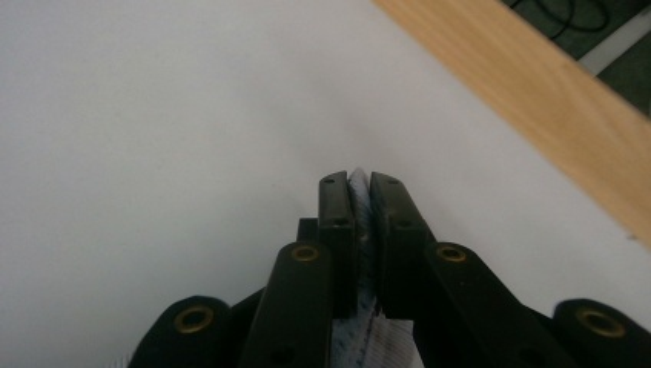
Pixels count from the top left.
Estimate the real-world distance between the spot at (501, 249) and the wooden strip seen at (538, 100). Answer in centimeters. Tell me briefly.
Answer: About 11.6 cm apart.
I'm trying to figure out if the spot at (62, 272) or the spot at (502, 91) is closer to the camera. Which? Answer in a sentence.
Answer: The spot at (62, 272) is closest.
